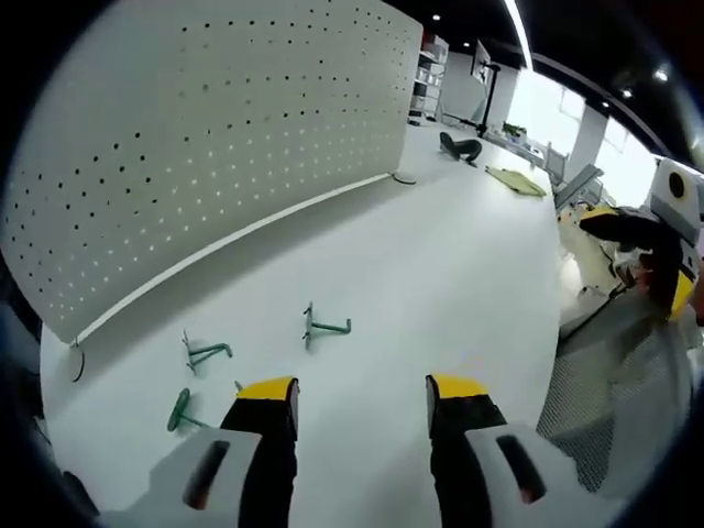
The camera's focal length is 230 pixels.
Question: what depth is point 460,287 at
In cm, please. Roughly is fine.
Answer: 27 cm.

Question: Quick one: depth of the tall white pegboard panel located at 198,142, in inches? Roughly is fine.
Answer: 7 in.

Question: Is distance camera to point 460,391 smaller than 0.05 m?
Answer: No.

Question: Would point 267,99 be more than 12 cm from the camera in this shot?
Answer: Yes.

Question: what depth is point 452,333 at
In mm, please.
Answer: 220 mm.

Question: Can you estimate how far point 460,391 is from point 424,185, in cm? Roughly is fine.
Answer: 48 cm.

